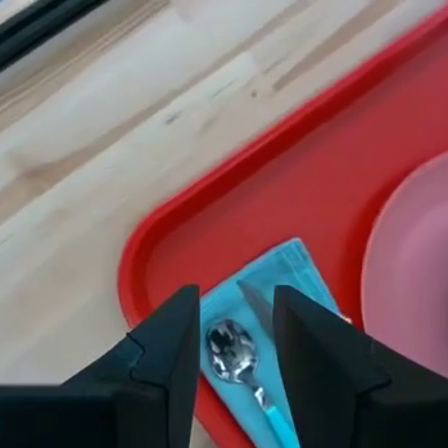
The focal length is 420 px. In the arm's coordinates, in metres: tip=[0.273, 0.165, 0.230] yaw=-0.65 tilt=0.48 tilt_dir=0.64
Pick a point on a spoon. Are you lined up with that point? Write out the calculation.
Spoon: at (232, 353)
Where the gripper would land: (178, 290)
Offset right in the picture ≈ 0.043 m
Offset up in the picture ≈ -0.049 m
Picture right, in the arm's axes = (cos(yaw), sin(yaw)) = (cos(-0.65), sin(-0.65)) = (0.796, -0.605)
Picture up, in the arm's axes = (-sin(yaw), cos(yaw)) = (0.605, 0.796)
Move = offset right · picture right + offset up · picture up = 0.043 · (0.796, -0.605) + (-0.049) · (0.605, 0.796) = (0.005, -0.065) m
Target = tip + move = (0.273, 0.165) + (0.005, -0.065) = (0.278, 0.100) m
Length of the move = √(0.005² + (-0.065)²) = 0.065 m
Lined up (within 0.02 m)? 0.065 ≥ 0.02, so no
